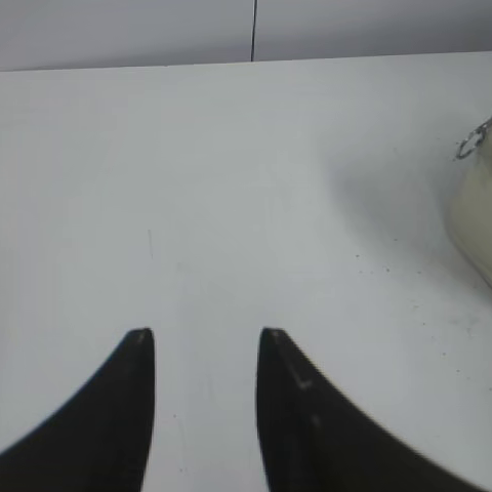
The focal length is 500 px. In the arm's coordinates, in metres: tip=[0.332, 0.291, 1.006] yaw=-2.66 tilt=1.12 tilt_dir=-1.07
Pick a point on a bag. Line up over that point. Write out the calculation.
Bag: at (490, 206)
Spot straight below the gripper: below the picture
Offset right in the picture ~ 0.225 m
Offset up in the picture ~ 0.229 m
Picture right, in the arm's axes = (cos(yaw), sin(yaw)) = (cos(-2.66), sin(-2.66)) = (-0.886, -0.463)
Picture up, in the arm's axes = (-sin(yaw), cos(yaw)) = (0.463, -0.886)
Move = offset right * picture right + offset up * picture up = 0.225 * (-0.886, -0.463) + 0.229 * (0.463, -0.886) = (-0.093, -0.307) m
Target = tip + move = (0.332, 0.291) + (-0.093, -0.307) = (0.239, -0.016) m
Length of the move = sqrt((-0.093)**2 + (-0.307)**2) = 0.321 m
Lined up already (within 0.02 m)? 0.321 >= 0.02, so no
